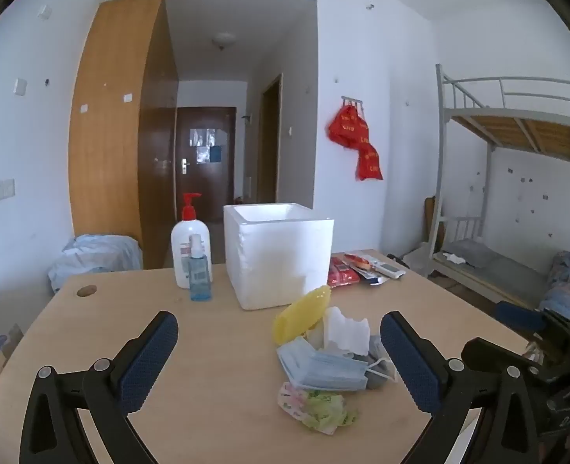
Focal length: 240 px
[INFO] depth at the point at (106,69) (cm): 103.9
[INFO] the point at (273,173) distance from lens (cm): 296.0
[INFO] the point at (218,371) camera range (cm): 26.5
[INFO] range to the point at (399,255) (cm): 223.6
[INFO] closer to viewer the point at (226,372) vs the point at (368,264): point at (226,372)
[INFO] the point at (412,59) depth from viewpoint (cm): 170.6
